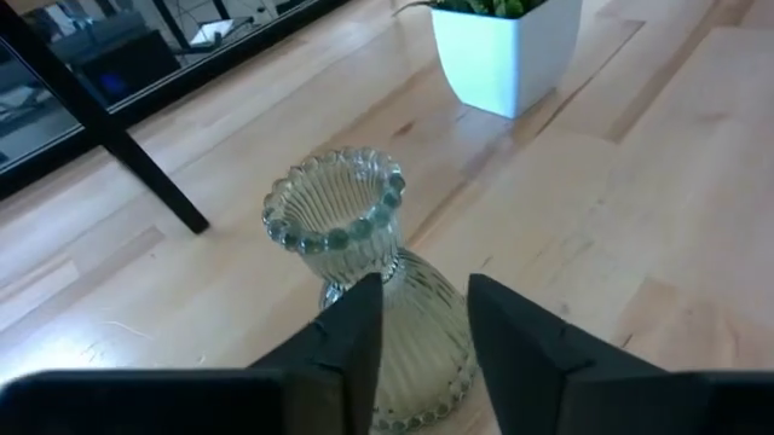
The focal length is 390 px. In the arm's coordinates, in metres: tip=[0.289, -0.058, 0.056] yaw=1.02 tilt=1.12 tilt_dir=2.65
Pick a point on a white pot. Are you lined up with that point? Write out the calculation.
White pot: at (506, 56)
Where the gripper would land if it went straight down: (432, 334)
Error right in the picture ≈ 0.055 m
Error up in the picture ≈ 0.157 m
Picture right, in the arm's axes = (cos(yaw), sin(yaw)) = (cos(1.02), sin(1.02)) = (0.523, 0.852)
Picture up, in the arm's axes = (-sin(yaw), cos(yaw)) = (-0.852, 0.523)
Move = error right × picture right + error up × picture up = 0.055 × (0.523, 0.852) + 0.157 × (-0.852, 0.523) = (-0.105, 0.129) m
New position = tip + move = (0.289, -0.058) + (-0.105, 0.129) = (0.184, 0.071) m
Length of the move = √((-0.105)² + 0.129²) = 0.166 m
Lined up (within 0.02 m)? 0.166 ≥ 0.02, so no
